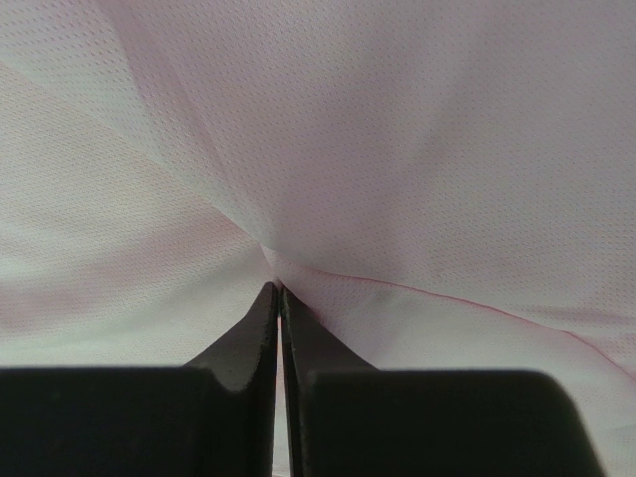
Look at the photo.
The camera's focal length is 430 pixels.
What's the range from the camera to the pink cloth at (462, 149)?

11.8 centimetres

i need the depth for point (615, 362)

16.2 centimetres

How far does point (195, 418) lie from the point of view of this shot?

3.2 centimetres

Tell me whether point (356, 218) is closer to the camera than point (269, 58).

no

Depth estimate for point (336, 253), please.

13.4 centimetres

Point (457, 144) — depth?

11.7 centimetres

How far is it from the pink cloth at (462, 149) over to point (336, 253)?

4.7 centimetres

